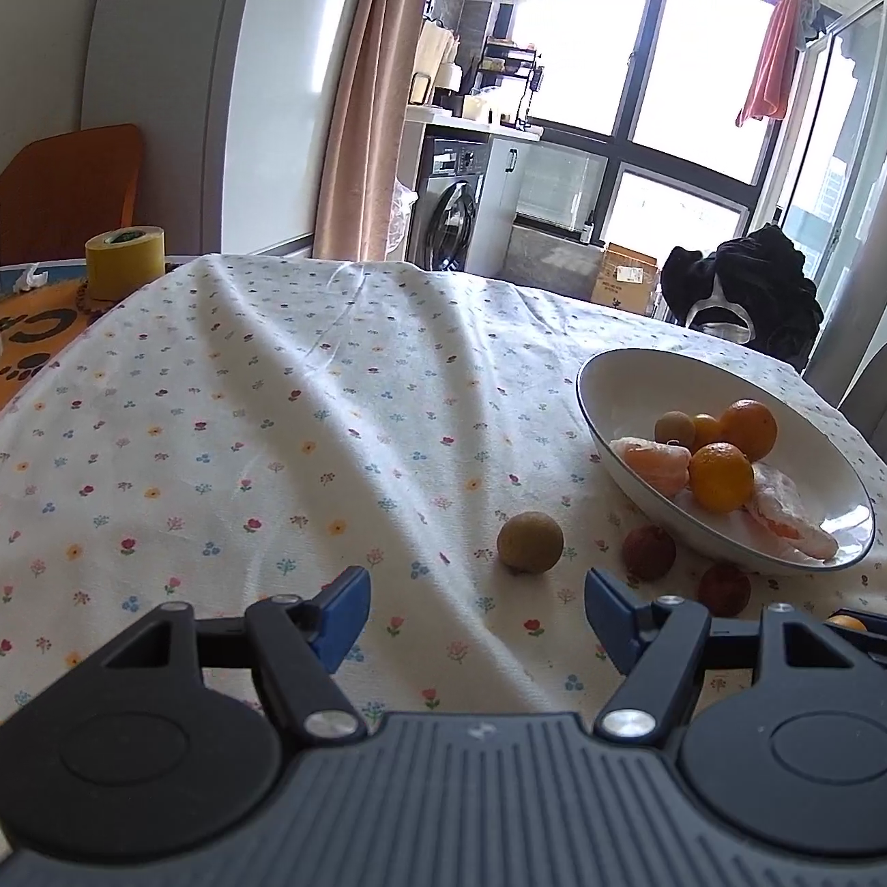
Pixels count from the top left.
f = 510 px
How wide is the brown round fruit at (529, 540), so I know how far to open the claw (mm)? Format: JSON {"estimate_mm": 28}
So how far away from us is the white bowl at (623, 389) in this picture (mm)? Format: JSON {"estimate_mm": 313}
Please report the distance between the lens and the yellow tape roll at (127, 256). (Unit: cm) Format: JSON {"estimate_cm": 33.3}
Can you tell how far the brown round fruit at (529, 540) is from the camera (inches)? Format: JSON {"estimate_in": 8.0}
